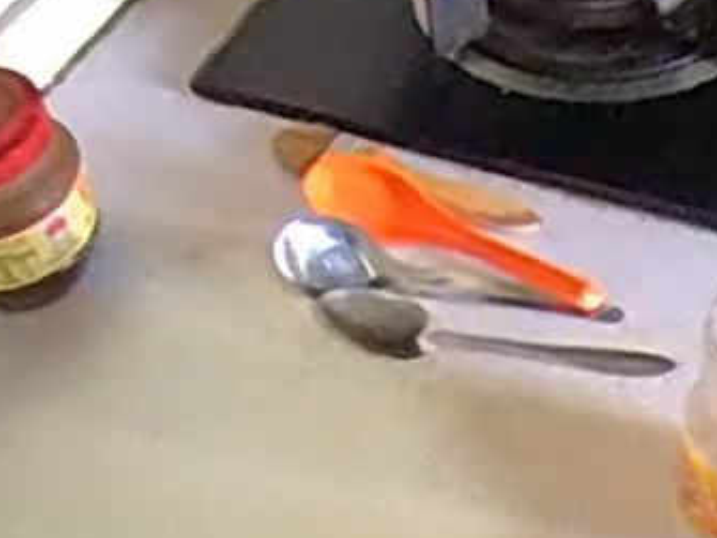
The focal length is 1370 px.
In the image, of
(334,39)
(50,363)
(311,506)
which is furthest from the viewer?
(334,39)

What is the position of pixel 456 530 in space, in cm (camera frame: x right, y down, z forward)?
(4.4, 11.5, 60.8)

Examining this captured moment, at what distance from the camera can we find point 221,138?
0.815 m

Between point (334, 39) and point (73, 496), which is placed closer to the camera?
point (73, 496)

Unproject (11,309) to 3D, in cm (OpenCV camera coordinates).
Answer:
(-17.5, 2.0, 71.5)

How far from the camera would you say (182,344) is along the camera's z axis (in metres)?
0.705

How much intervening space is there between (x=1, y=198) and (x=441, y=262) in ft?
0.710

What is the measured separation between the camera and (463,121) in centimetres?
90.0

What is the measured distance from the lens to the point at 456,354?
2.185ft

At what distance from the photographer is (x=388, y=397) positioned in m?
0.657

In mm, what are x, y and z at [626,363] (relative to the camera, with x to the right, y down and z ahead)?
(129, 45, 653)

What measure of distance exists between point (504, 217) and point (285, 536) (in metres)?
0.204

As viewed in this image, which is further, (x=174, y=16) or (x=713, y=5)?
(x=174, y=16)

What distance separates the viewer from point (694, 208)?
2.349 ft

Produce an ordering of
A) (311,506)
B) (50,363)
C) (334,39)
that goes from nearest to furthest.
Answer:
(311,506) → (50,363) → (334,39)

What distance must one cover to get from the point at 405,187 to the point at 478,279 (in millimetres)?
68

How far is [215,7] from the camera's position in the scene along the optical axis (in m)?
0.917

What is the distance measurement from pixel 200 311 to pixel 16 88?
145 millimetres

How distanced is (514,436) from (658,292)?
0.107 metres

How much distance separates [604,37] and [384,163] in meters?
0.157

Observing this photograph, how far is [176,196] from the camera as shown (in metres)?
0.777

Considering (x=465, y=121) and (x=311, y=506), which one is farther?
(x=465, y=121)

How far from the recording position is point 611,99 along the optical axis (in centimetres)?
76.3
